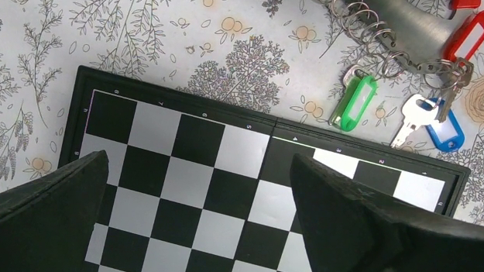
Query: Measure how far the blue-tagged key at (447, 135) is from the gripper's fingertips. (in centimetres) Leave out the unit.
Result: 24.1
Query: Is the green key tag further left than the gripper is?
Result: no
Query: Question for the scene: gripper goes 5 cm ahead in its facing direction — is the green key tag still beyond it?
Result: yes
